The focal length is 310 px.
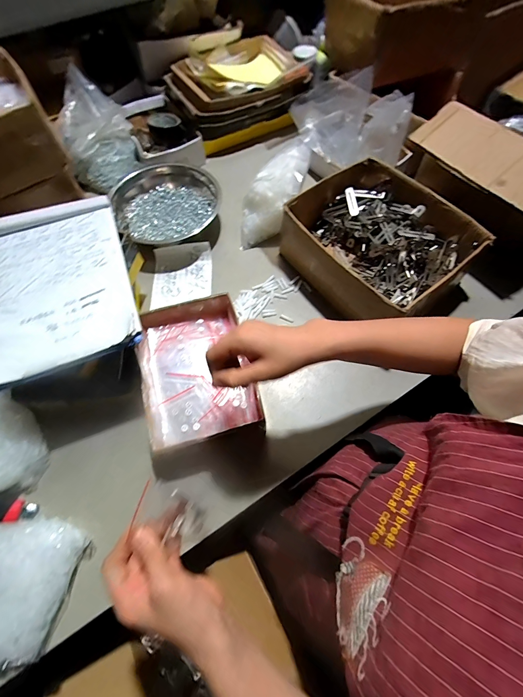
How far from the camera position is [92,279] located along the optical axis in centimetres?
46.5

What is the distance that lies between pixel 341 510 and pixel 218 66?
1122 mm

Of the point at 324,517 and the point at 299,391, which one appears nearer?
the point at 324,517

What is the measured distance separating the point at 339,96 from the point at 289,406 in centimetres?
73.4

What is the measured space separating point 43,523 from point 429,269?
77.8cm

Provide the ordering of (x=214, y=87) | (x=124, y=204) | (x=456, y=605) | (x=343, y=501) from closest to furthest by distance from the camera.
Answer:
(x=456, y=605) < (x=343, y=501) < (x=124, y=204) < (x=214, y=87)

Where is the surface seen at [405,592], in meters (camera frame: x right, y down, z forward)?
(0.100, 0.169, 0.211)

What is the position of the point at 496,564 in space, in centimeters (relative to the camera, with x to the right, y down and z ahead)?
(13.9, 12.8, 18.1)

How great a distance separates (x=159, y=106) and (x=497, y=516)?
3.559 ft

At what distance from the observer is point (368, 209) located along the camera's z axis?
65.2cm

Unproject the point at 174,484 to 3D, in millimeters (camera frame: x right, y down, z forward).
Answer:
(-134, 209, 469)

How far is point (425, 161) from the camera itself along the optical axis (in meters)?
0.646

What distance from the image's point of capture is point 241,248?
2.293ft

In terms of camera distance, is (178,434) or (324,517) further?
(178,434)

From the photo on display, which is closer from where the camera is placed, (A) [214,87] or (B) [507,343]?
(B) [507,343]

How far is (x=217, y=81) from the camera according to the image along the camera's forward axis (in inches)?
29.92

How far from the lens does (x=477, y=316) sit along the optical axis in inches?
24.68

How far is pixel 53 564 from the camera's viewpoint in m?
0.409

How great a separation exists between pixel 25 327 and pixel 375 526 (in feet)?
1.656

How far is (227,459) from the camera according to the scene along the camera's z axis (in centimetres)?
50.3

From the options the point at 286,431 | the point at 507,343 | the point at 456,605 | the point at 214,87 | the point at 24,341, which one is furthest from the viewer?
the point at 214,87

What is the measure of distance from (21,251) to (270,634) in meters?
0.745

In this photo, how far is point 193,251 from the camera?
26.36 inches
